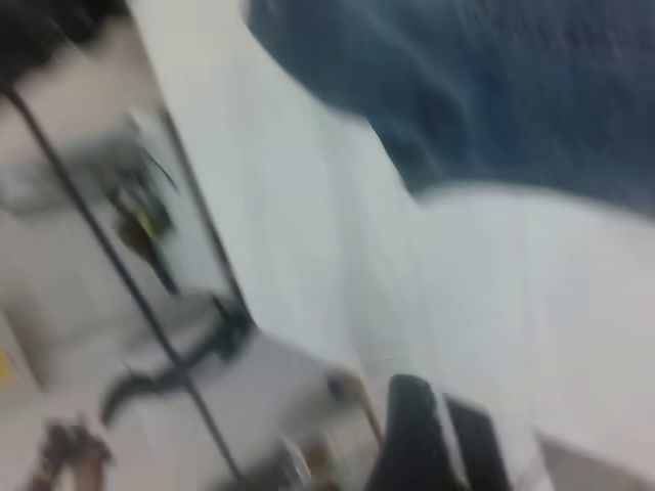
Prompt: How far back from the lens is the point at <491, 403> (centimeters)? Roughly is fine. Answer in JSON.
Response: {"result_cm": 54}

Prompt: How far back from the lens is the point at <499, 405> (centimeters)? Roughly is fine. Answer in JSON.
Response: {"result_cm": 53}

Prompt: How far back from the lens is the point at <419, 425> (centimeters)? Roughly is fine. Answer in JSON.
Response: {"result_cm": 10}

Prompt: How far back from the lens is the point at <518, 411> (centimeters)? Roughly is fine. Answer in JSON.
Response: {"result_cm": 51}

